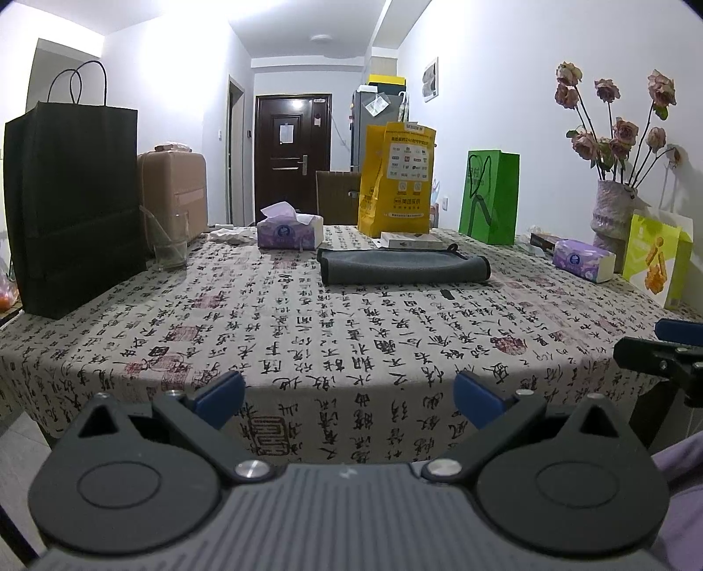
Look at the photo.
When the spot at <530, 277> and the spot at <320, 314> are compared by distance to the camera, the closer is the spot at <320, 314>.
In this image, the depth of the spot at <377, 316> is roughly 41.0 centimeters.
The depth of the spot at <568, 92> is 58.3 centimeters.
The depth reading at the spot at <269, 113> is 438.7 centimeters.
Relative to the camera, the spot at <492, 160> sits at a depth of 80.1 centimeters.
